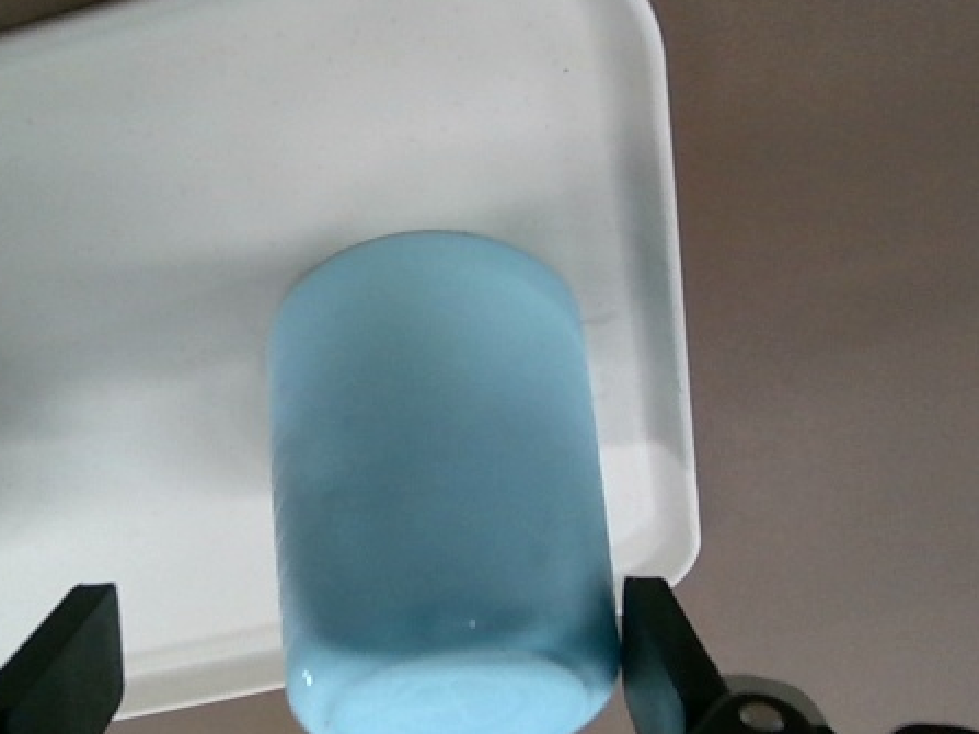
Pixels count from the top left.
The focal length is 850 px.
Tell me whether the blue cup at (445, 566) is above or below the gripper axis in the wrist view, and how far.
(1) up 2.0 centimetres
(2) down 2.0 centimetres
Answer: 1
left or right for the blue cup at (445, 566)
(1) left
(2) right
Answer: 2
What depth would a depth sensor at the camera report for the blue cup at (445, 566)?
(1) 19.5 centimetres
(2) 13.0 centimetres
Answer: 2
